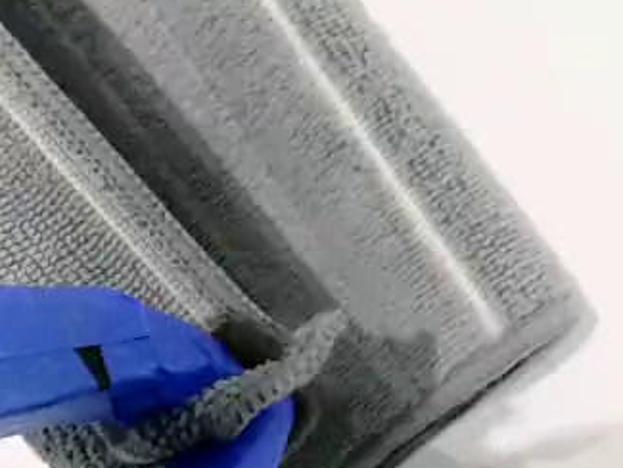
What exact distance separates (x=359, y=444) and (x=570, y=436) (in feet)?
0.142

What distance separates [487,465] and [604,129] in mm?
72

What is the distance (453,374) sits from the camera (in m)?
0.165

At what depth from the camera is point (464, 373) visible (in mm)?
164

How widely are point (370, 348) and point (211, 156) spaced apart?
0.158ft

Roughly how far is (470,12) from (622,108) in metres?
0.036

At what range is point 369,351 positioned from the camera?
0.166 meters

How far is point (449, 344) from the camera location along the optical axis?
0.165m

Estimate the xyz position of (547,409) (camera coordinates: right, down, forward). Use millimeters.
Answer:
(48, 36, 173)

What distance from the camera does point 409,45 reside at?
0.185 m

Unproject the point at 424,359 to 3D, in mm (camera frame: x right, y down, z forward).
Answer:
(22, 24, 165)

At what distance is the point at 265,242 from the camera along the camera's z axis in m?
0.168

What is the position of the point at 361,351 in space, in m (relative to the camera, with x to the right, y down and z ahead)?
(0.010, 0.023, 0.166)

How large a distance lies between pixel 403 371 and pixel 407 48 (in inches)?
2.67

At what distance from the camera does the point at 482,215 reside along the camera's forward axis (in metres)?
0.166

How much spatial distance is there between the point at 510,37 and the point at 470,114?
17 mm

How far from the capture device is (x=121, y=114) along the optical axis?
0.171 m

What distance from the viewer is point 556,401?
6.80 inches
